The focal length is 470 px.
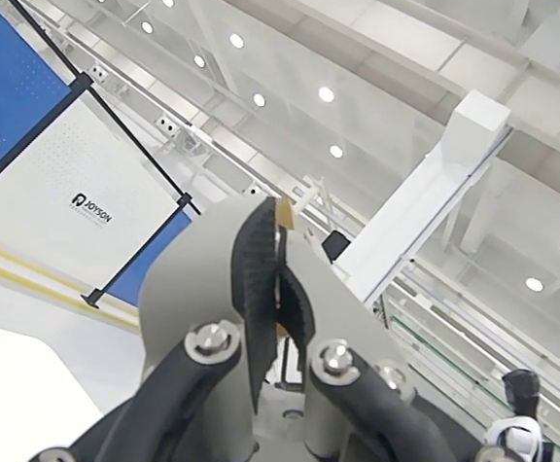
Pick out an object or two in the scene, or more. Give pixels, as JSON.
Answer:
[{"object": "key", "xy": [286, 214]}]

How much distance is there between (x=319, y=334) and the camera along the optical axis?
106mm

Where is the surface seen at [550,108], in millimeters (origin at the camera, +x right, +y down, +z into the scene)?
(2865, -1298, 4795)

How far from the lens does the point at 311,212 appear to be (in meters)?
5.932

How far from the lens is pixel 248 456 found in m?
0.112

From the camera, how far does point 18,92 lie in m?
2.168

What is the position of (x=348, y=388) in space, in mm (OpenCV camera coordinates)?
(14, 31, 91)

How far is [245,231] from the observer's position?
0.122 metres

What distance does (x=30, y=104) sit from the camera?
2.236 meters

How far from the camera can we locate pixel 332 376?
0.094 meters

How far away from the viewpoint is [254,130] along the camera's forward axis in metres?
7.854
